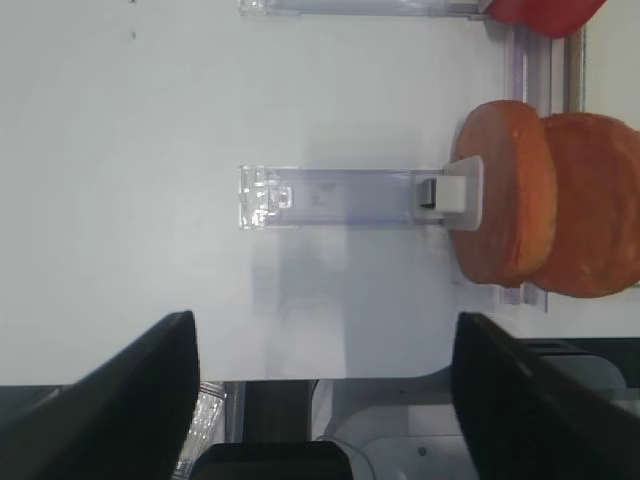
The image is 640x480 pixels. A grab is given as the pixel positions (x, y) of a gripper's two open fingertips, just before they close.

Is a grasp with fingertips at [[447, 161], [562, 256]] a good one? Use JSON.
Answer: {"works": true}

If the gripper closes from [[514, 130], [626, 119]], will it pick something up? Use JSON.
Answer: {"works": false, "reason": "finger_hits_object"}

